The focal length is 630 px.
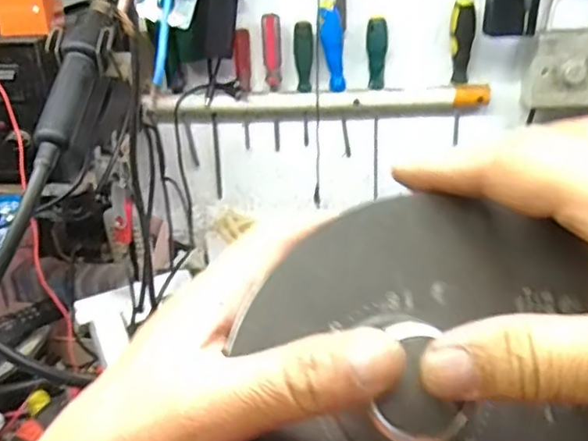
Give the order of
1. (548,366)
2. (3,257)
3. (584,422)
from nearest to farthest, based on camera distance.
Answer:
(548,366)
(584,422)
(3,257)

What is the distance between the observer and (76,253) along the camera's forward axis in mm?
838

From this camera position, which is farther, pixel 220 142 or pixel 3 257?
pixel 220 142

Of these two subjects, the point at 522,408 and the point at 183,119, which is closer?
the point at 522,408

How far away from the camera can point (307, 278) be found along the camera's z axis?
0.232 meters

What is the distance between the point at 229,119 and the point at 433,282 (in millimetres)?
635

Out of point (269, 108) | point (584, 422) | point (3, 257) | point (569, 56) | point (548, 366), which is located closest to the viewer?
point (548, 366)

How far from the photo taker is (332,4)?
762 millimetres

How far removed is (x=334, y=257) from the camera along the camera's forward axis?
0.235m

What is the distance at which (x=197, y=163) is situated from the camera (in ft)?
2.824

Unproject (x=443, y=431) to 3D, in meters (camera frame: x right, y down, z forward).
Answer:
(0.047, 0.066, 0.195)

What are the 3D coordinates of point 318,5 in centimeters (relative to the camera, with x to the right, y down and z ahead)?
(2.9, -25.9, 76.0)

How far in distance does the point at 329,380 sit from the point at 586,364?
7.1 centimetres

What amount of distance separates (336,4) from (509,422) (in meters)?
0.634

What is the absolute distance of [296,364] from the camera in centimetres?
18.9

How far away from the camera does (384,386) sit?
189mm

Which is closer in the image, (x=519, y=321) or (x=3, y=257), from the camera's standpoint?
(x=519, y=321)

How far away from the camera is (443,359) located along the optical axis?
0.185 m

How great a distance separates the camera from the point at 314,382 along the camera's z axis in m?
0.187

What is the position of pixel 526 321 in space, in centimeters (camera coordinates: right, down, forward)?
(6.8, 2.9, 18.4)

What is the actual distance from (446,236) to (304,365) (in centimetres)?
8.7

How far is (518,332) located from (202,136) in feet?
2.304

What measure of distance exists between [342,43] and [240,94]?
0.143m
